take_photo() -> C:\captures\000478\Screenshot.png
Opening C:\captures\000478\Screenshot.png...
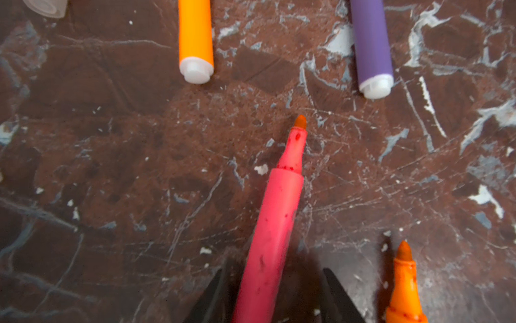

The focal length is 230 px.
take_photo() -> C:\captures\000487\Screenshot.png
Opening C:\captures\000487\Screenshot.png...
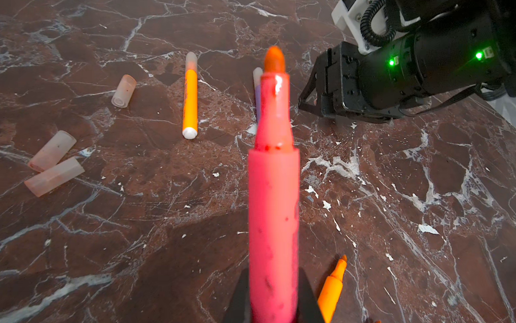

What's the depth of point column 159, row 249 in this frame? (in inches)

7.9 inches

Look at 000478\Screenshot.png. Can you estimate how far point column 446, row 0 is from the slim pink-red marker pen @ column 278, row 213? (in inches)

5.8 inches

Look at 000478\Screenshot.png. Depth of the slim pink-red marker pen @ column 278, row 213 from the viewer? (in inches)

3.5 inches

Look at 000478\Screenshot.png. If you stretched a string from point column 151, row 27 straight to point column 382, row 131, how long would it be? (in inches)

5.1 inches

